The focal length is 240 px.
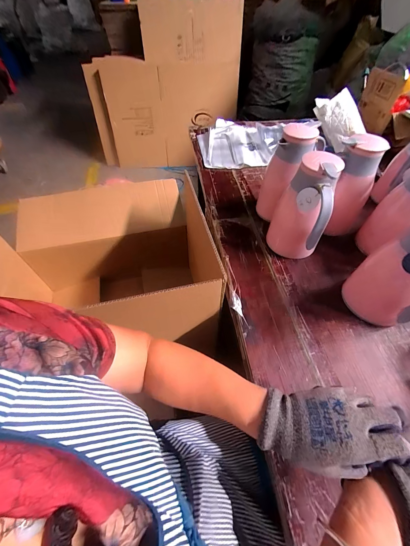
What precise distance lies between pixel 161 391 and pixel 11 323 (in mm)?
217

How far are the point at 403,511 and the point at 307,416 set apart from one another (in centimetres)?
10.9

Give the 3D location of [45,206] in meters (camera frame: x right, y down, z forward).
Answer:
(-0.735, -0.307, 1.086)

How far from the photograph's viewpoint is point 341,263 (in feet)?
2.148

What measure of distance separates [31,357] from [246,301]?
457mm

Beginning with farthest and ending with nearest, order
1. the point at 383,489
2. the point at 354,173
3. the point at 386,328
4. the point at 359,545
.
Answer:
the point at 354,173 > the point at 386,328 > the point at 383,489 > the point at 359,545

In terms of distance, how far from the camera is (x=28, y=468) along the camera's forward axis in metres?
0.148

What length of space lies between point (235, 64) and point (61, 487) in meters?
2.377

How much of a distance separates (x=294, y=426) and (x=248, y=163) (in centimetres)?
96.1

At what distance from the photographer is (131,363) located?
32.3cm

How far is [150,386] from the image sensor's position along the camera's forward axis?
34.0 cm

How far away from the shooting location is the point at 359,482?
0.805 ft

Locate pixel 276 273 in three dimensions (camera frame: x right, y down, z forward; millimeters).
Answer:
(193, 0, 631)

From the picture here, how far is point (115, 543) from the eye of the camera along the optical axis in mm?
167

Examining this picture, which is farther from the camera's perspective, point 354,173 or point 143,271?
point 143,271

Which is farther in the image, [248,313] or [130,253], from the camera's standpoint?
[130,253]

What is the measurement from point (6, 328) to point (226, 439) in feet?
1.554

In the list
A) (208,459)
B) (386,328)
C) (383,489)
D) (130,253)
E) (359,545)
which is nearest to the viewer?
(359,545)

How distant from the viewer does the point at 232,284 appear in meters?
0.600

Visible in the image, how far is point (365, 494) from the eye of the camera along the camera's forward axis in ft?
0.778

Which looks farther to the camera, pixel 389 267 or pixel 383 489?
pixel 389 267

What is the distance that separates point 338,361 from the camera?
49.0 cm

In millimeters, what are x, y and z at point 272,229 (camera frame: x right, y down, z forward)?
(193, -125, 671)
